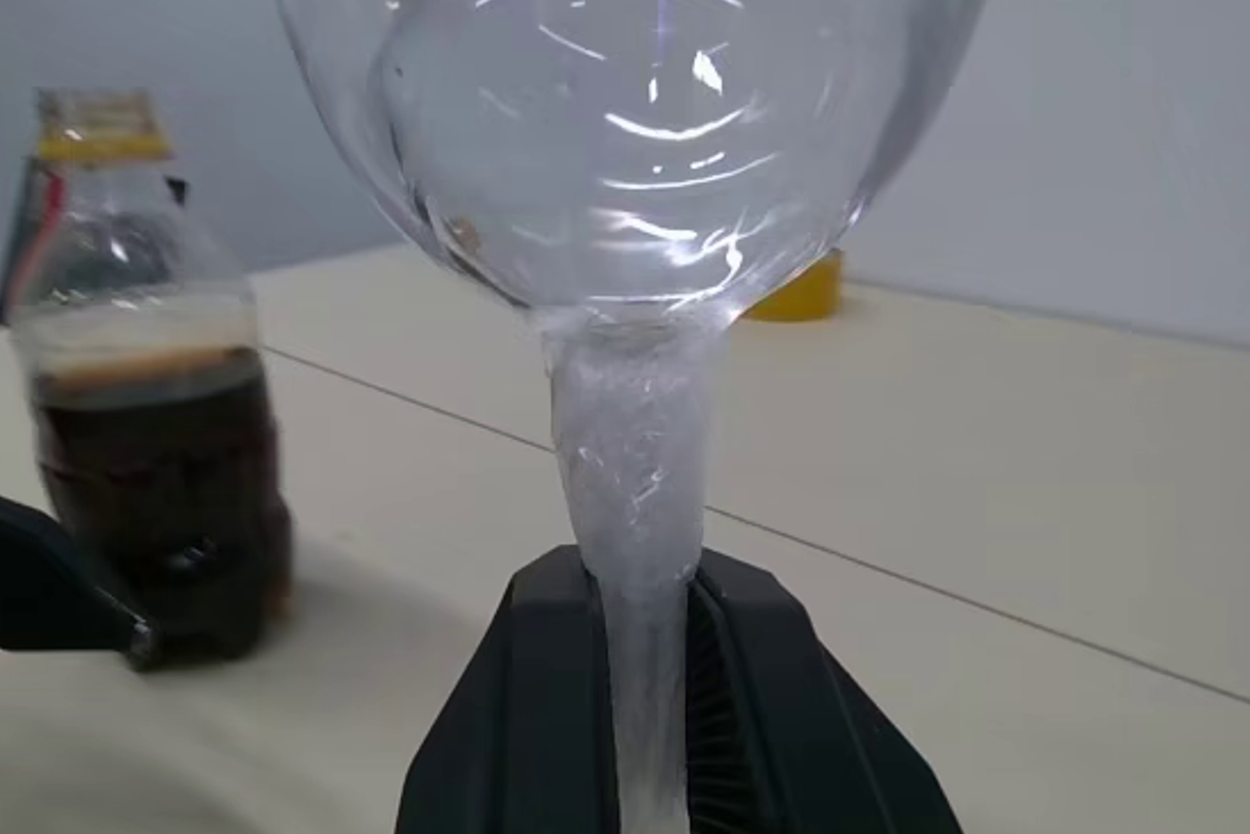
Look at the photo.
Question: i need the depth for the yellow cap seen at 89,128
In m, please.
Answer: 0.244 metres

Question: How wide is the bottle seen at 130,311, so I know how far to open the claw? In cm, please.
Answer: 6.3 centimetres

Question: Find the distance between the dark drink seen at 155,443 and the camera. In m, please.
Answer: 0.248 metres

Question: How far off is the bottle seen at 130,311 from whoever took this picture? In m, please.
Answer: 0.246 metres

